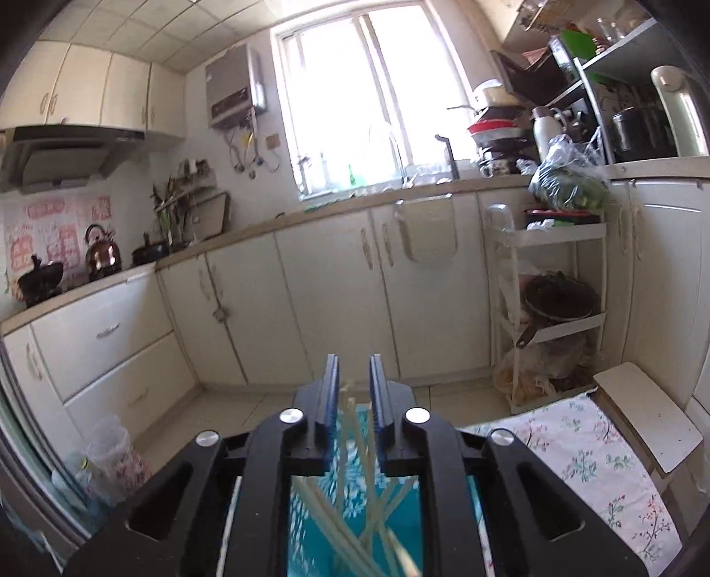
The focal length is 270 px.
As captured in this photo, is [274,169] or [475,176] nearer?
[475,176]

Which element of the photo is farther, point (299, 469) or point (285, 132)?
point (285, 132)

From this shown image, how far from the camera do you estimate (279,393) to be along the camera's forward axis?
48.82 inches

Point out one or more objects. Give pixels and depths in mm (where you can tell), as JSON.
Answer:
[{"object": "white shelf rack", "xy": [569, 329], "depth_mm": 629}, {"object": "holder", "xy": [311, 533]}]

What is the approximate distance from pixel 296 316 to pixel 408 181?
85.8 centimetres

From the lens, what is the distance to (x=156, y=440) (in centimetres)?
92.1

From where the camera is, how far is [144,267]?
106.4 centimetres

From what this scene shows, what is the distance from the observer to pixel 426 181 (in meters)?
1.292

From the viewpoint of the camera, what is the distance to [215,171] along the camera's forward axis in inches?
59.00

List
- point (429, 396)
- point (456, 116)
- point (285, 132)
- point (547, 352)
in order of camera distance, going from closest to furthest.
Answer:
point (547, 352) → point (429, 396) → point (456, 116) → point (285, 132)

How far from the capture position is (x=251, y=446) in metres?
0.064

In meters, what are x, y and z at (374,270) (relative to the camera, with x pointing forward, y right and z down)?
(0.973, 0.072, -0.096)

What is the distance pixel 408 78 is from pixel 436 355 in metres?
1.544

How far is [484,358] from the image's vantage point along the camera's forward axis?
3.242ft

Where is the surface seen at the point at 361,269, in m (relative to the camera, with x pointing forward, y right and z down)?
(0.981, 0.026, -0.102)

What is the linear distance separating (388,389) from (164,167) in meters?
2.257

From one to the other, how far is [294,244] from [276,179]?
72.7 centimetres

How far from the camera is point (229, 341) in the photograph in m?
1.212
